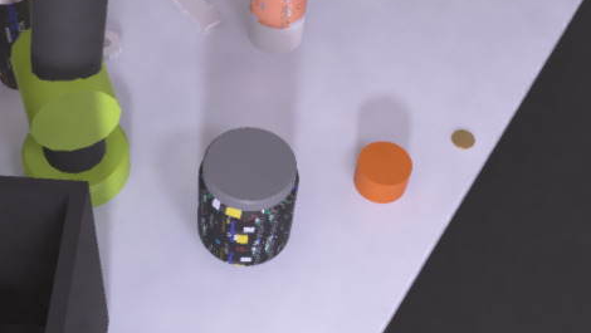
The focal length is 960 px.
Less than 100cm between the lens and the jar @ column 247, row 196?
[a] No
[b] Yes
b
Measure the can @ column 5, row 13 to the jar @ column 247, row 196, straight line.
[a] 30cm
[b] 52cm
a
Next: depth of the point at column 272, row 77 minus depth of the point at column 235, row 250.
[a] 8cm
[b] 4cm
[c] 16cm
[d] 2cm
c
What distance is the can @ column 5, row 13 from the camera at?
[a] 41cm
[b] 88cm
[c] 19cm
b
